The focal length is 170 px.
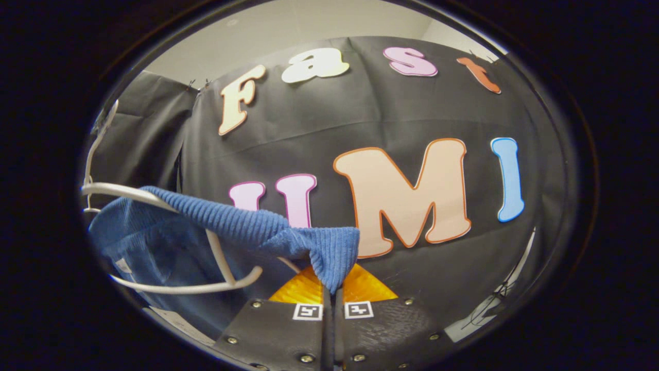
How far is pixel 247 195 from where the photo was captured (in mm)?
447

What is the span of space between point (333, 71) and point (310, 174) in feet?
1.302

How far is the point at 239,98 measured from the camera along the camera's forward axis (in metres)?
0.491

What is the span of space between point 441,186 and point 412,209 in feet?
0.324

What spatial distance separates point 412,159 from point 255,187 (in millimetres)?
431

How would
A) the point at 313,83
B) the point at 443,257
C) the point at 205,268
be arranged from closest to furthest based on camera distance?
the point at 205,268
the point at 443,257
the point at 313,83

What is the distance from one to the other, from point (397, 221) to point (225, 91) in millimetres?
910

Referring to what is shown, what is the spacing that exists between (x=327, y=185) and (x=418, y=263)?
1.094 feet

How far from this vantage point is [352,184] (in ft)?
1.223

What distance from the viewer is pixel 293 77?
0.434 m

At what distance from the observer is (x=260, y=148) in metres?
0.453

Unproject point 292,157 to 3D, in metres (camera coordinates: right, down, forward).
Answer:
(-0.103, -0.099, 0.426)

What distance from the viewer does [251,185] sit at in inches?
17.63

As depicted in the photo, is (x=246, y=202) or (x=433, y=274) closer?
(x=433, y=274)

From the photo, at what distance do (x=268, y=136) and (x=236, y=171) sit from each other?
0.167 m

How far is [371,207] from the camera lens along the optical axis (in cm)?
36.8

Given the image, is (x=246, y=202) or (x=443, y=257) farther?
(x=246, y=202)

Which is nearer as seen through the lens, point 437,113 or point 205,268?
point 205,268

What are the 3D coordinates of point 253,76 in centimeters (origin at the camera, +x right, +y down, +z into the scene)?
(-33.3, -55.3, 48.0)

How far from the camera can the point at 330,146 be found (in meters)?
0.401

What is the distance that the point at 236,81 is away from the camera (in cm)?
50.5

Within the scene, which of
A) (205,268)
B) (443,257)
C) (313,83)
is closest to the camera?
(205,268)

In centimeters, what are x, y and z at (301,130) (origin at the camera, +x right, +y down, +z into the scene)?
(-8.2, -18.7, 42.3)
